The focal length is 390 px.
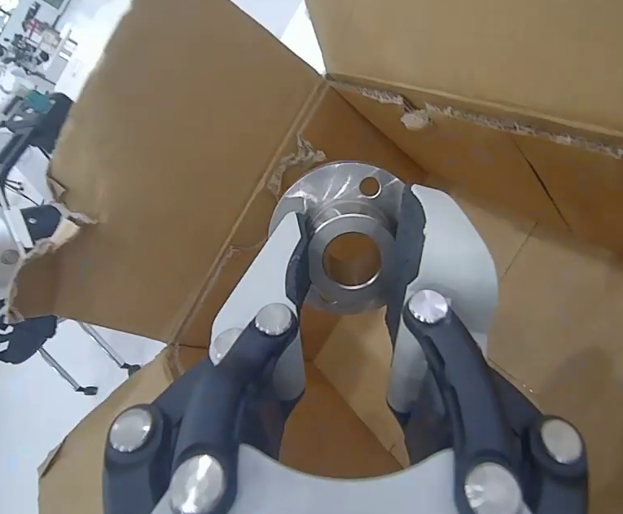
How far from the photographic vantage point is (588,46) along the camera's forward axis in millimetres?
110

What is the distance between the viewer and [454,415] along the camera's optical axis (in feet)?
0.228

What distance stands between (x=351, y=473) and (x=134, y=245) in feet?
0.689

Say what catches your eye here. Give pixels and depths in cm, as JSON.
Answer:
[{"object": "small round silver metal flange", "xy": [335, 196], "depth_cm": 13.2}]

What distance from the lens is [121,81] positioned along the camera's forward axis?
0.224 m

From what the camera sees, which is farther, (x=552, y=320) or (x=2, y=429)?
(x=2, y=429)

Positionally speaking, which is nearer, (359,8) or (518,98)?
(518,98)

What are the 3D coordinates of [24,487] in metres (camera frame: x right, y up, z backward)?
(-1.720, -1.379, -2.521)

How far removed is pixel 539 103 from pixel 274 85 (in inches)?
6.82

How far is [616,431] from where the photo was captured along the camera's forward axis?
0.720 ft

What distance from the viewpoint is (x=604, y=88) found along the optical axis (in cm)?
11.4

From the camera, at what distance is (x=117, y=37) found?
0.215 metres

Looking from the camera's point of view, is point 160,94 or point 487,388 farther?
point 160,94

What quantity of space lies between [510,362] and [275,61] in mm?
265

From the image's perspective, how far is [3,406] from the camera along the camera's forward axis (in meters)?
3.154

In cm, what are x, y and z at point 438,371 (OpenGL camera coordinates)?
(2.5, -2.3, -7.8)

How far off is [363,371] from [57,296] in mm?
241

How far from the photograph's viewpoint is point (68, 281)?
0.259 m
